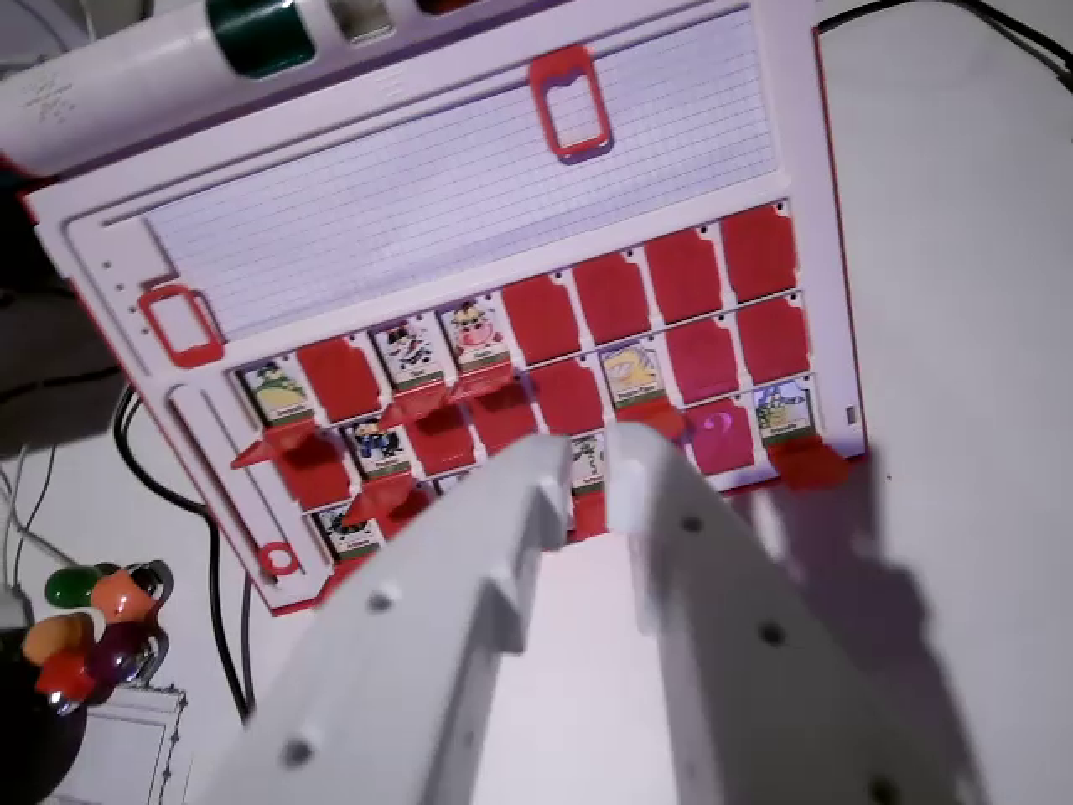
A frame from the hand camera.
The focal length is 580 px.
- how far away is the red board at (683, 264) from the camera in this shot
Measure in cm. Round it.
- 24 cm.
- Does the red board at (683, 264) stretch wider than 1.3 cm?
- Yes.
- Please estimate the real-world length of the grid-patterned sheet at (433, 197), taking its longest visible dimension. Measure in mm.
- 239 mm.
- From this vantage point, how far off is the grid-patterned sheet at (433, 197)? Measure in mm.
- 231 mm.
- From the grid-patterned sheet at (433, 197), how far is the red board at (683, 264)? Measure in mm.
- 105 mm.
